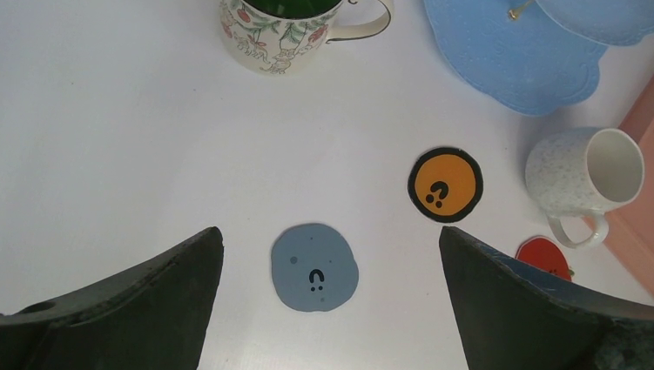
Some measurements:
### quick q: point x=387, y=237 under 30 inches from the cam? (yes/no)
Yes

### quick q: point x=313, y=358 under 23 inches from the cam? (yes/no)
Yes

### quick q: point x=539, y=307 under 3.8 inches from the cam? (yes/no)
Yes

### quick q: point x=500, y=201 under 7 inches from the cam? (yes/no)
No

### quick q: point x=227, y=218 under 20 inches from the cam? (yes/no)
Yes

